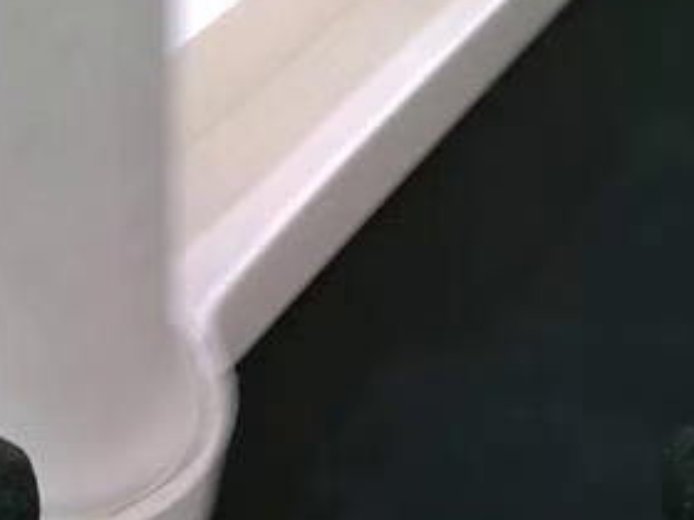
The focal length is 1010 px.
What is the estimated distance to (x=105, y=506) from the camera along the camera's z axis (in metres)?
0.153

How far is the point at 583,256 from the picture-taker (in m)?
0.242

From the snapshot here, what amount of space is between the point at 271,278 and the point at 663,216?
10.3 centimetres

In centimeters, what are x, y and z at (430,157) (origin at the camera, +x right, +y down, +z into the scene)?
(2.0, -2.5, 25.4)

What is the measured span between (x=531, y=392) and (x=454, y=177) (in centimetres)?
6.4

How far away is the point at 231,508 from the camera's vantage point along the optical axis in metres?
0.185

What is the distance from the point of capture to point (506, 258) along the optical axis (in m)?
0.239

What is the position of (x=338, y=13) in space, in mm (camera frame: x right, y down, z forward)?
(-3, -66, 278)

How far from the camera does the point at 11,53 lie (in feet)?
0.352

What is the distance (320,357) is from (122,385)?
2.73 inches

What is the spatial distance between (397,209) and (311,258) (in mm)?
29

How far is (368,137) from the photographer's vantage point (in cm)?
23.6

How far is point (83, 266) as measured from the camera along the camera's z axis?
133 mm

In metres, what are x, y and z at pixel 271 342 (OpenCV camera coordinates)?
(-0.016, 0.018, 0.212)

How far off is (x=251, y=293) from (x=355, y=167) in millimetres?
43

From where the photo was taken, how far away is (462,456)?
0.658 ft

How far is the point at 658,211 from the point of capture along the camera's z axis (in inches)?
10.09
